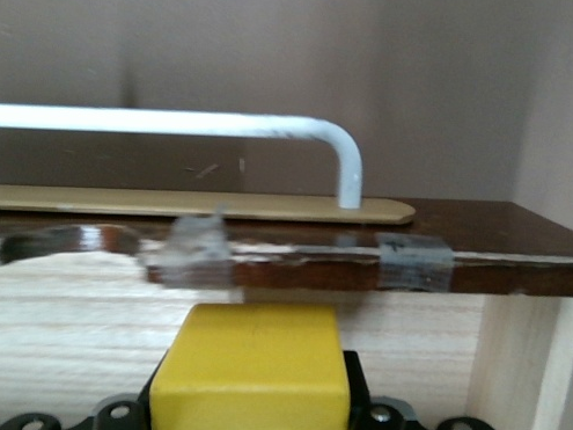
checking depth order, point 416,85 or point 305,377 nearer the camera?
Point 305,377.
For this image, determine the depth of the yellow block near 248,396. Roughly is fine.
Around 11cm.
Ranking point 223,150 and the handle near 154,123 by distance from the camera, which comes out farther?
Point 223,150.
Tell me how far into the scene point 132,325 sits, measured from the camera. Roughly is fine.
Around 21cm.
